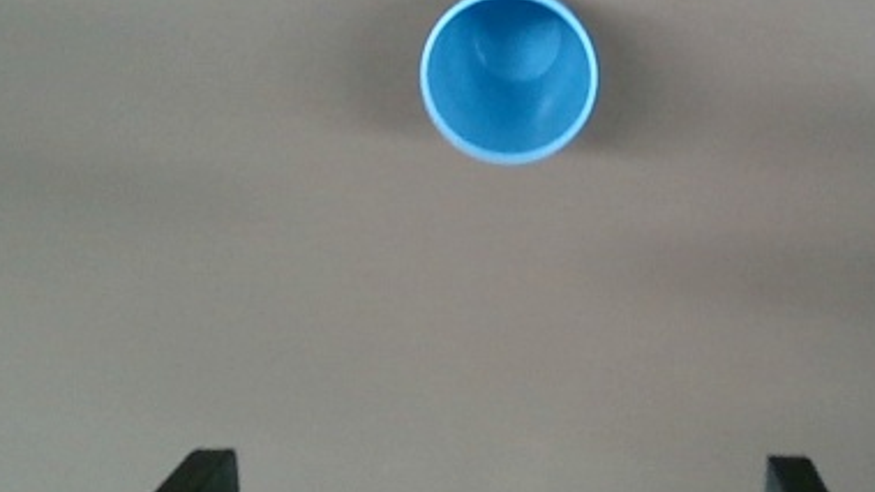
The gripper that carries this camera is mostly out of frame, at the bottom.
(1) Is the sky-blue cup at (509,65) right of the gripper or left of it? Tell me briefly.
Solution: For the sky-blue cup at (509,65), it's left.
(2) How much up or down, in tool terms, separates the jaws' aim from the sky-blue cup at (509,65)? Roughly is fine. Tell me briefly.
Solution: Roughly 0.07 metres up.
(3) Is the sky-blue cup at (509,65) beyond where the jaws end up after a 0.7 metres advance along their pointing direction? Reply YES or NO.
Solution: NO.
